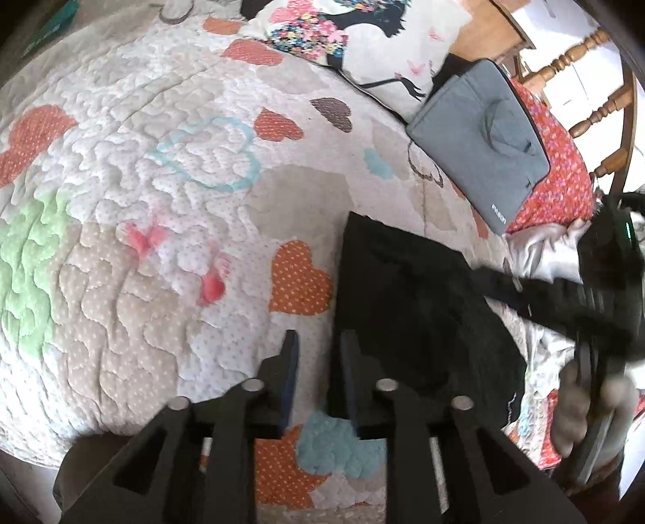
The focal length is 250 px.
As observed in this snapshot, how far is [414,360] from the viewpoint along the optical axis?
18.4 cm

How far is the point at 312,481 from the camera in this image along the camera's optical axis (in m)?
0.133

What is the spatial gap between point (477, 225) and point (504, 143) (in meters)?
0.209

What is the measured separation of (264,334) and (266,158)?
6.02 inches

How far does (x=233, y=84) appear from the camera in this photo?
210 millimetres

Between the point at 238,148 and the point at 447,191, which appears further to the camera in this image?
the point at 447,191

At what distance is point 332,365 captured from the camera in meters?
0.162

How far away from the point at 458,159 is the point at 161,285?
0.537 metres

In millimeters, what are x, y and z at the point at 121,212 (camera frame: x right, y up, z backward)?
(-123, 37, -113)

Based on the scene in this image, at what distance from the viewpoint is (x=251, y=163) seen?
0.192 meters

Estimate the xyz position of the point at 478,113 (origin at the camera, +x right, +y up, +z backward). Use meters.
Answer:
(0.322, 0.324, -0.354)

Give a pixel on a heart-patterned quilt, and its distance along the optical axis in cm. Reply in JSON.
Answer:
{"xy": [169, 258], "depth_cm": 12.6}

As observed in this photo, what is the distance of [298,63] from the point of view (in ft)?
0.964

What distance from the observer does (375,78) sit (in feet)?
1.071

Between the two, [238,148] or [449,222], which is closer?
[238,148]

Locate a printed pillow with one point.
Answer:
(355, 44)

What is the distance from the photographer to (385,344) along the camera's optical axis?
0.178m

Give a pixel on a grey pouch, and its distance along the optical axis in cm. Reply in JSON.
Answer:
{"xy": [480, 161], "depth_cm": 42.0}

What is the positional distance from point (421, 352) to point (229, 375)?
0.496 ft

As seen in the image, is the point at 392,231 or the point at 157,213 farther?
the point at 392,231
